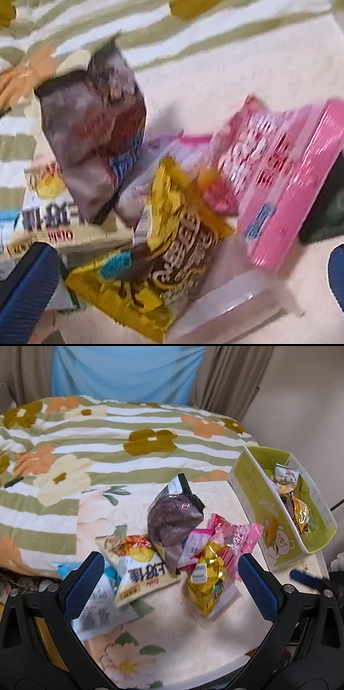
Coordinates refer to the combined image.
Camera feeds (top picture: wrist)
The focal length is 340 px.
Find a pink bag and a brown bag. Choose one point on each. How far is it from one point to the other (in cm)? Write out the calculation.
Pink bag: pixel (284, 163), depth ≈ 20.8 cm
Brown bag: pixel (94, 136), depth ≈ 23.3 cm
Gap across the image ≈ 12.9 cm
Depth gap = 23.3 − 20.8 = 2.5 cm
Distance = √(gap across the image² + depth gap²) = √(12.9² + 2.5²) = 13.1 cm
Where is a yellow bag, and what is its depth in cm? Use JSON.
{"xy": [168, 262], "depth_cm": 20.1}
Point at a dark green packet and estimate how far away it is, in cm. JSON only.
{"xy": [334, 207], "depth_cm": 22.7}
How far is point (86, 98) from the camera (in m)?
0.222
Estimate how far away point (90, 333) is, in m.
0.253
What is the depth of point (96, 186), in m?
0.239
